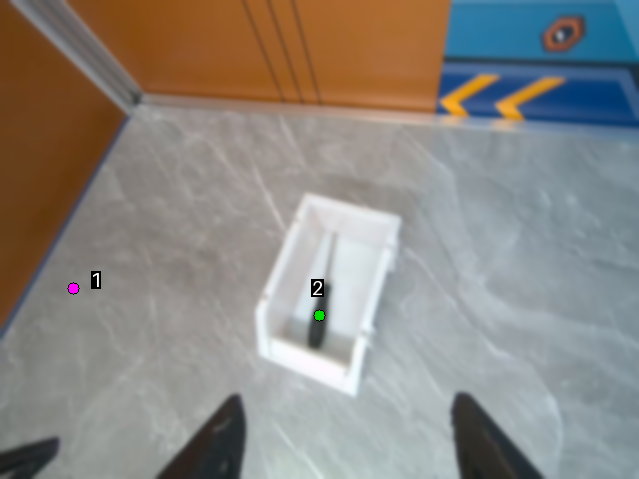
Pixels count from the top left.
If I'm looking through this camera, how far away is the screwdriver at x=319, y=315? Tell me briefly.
Somewhere near 37.2 centimeters.
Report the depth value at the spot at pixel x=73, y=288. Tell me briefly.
I'd say 49.9 centimeters.
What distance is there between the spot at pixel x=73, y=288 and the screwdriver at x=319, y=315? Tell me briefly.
Straight line: 38.9 centimeters.
